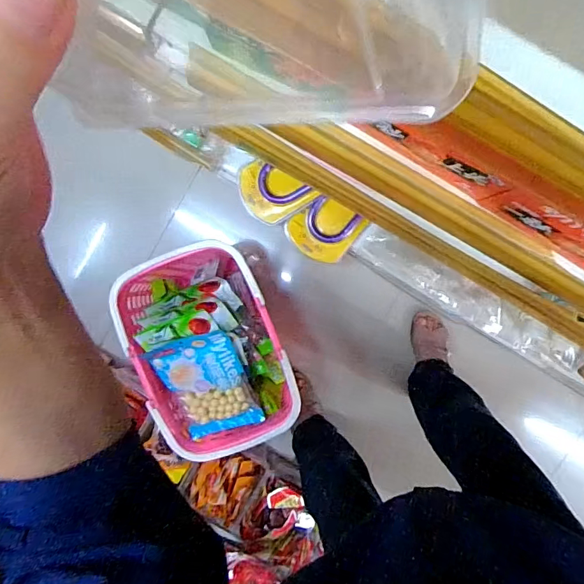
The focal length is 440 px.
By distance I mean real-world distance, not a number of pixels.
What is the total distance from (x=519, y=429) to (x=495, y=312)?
46.6cm

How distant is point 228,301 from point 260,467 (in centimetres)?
44.4

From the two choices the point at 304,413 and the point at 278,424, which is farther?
the point at 304,413

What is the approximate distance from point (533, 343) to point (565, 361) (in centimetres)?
7.9

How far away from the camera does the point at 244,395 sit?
95.8 centimetres

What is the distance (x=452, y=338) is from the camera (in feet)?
3.66

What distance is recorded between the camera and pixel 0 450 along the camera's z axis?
0.699 ft

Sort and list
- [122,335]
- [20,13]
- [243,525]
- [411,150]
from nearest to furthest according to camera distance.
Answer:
1. [20,13]
2. [411,150]
3. [122,335]
4. [243,525]

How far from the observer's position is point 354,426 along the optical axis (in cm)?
110.0

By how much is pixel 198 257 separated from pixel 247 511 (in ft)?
2.04

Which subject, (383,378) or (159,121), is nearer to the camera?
(159,121)

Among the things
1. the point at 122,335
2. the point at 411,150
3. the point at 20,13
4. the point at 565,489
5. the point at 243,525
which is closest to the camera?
the point at 20,13

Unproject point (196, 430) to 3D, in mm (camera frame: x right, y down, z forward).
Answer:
(-215, 311, 1000)

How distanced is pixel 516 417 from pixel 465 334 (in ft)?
0.90

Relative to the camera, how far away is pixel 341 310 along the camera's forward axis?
3.888 feet

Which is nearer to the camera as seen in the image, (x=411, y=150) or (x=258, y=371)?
(x=411, y=150)

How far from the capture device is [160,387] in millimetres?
960

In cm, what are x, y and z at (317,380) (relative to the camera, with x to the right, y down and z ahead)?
(6.6, 22.9, 114.3)

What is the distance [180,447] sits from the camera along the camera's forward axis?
0.96 metres

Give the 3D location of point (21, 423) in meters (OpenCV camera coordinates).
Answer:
(-0.128, 0.062, 0.211)

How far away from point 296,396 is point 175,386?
0.866 feet

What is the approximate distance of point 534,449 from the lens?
1.24 m

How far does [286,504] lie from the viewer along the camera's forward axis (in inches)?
40.40
